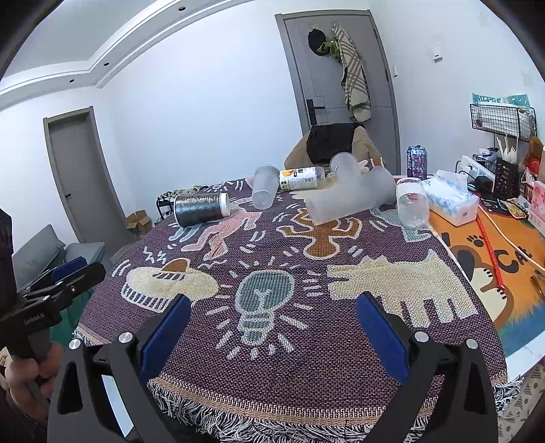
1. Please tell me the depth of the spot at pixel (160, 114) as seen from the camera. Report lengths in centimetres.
171.9 cm
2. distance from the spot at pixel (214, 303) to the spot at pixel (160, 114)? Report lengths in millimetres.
2264 mm
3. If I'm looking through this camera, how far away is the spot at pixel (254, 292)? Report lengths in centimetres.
27.8 cm
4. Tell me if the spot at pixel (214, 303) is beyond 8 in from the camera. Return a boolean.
true
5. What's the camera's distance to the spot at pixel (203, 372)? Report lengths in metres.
0.178 m
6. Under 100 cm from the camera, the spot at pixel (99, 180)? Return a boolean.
false
